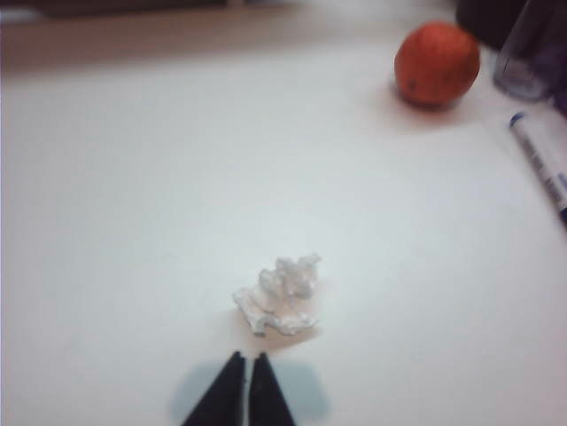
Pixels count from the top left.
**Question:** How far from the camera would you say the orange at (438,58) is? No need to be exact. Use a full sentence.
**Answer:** From where the picture was taken, the orange at (438,58) is about 14 in away.

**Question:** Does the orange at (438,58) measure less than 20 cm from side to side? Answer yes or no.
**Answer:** yes

